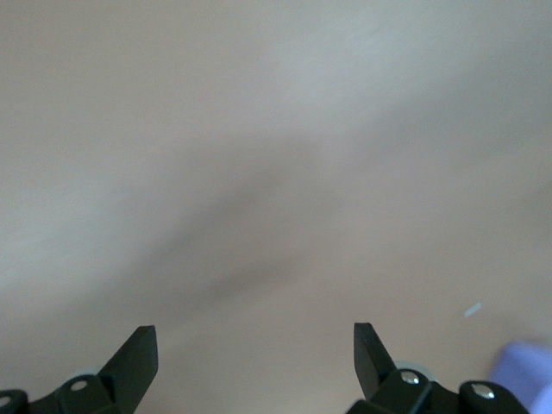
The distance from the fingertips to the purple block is 33.6 cm.
